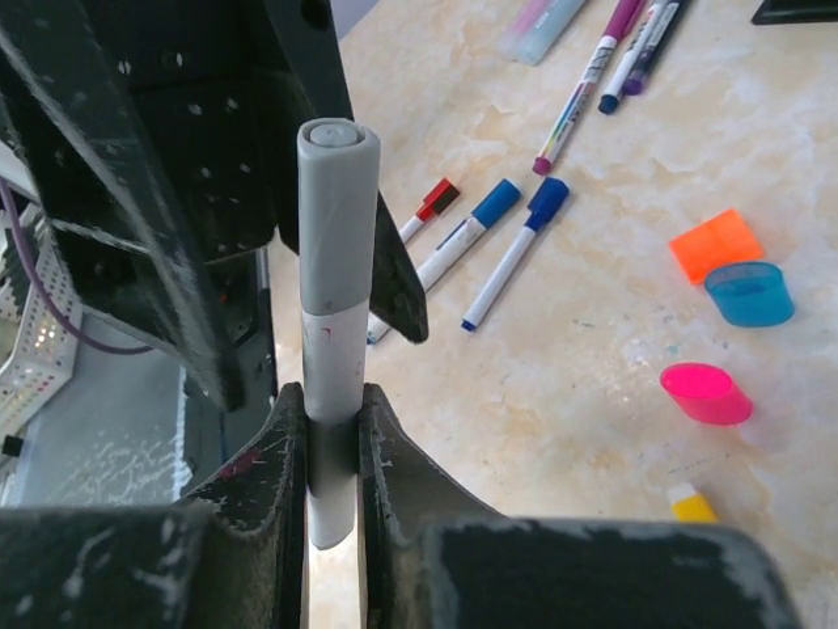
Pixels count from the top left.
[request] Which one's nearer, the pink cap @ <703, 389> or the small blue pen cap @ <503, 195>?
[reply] The pink cap.
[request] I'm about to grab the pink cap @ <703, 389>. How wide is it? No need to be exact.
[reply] ~1 inch.
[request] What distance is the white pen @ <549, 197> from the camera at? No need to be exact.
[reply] ~13 inches.
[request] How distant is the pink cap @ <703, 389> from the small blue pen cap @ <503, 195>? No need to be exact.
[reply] ~7 inches.
